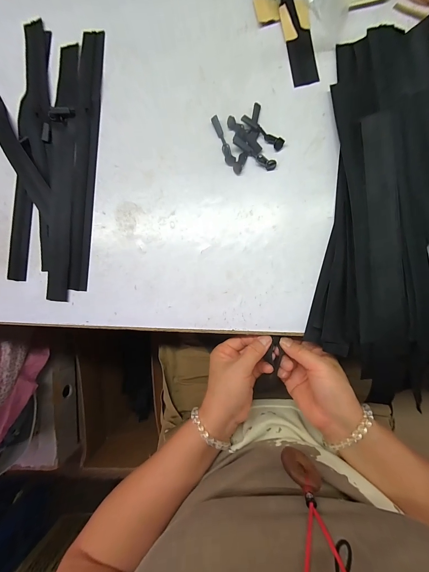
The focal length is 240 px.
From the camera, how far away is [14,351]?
566 millimetres

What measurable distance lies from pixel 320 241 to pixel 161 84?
29.7 centimetres

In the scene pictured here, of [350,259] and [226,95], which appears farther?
[226,95]

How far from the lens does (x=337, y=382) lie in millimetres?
275

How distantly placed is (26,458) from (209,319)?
729mm

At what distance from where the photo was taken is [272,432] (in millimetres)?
303

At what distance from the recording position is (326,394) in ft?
0.902

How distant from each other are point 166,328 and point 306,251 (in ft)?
0.674

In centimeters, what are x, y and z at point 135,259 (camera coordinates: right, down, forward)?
(-10.8, -3.7, 33.0)

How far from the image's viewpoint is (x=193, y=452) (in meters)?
0.283

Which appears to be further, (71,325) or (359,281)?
(71,325)

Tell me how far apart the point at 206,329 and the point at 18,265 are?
0.284 meters

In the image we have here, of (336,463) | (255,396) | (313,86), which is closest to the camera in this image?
(336,463)

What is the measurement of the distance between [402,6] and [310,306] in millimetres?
368

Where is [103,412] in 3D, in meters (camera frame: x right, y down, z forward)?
(-0.379, 0.429, 0.827)

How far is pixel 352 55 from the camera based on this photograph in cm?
28.7

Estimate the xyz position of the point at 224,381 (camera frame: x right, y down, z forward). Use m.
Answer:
(0.012, 0.116, 0.296)

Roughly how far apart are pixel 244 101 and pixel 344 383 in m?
0.365

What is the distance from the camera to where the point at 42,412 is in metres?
0.660

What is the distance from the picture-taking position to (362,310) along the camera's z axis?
28.4cm

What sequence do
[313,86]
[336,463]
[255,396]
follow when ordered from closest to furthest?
[336,463] < [313,86] < [255,396]

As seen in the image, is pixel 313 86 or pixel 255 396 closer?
pixel 313 86

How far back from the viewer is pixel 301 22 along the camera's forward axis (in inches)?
11.72
